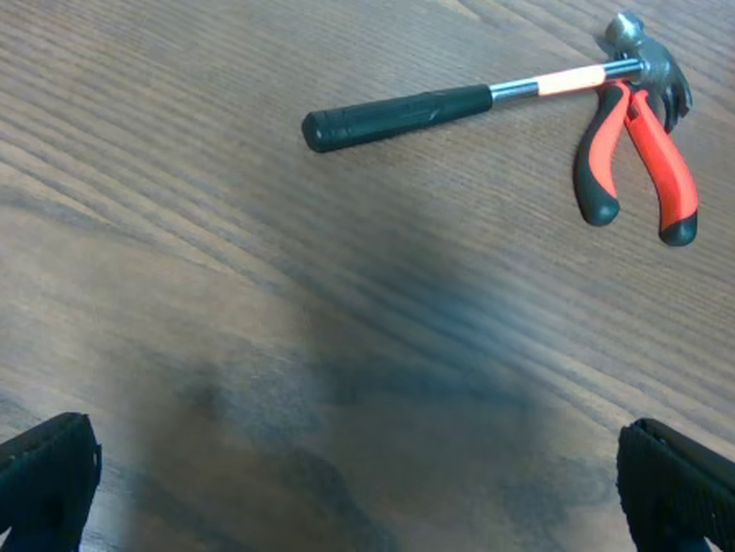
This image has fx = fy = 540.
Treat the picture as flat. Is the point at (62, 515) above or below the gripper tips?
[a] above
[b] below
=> [b] below
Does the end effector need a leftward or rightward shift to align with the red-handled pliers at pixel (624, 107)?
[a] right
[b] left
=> [a] right
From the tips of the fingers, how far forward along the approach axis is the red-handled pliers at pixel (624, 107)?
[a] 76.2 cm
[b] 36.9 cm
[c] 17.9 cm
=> [c] 17.9 cm
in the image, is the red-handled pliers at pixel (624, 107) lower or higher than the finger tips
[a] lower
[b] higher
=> [b] higher
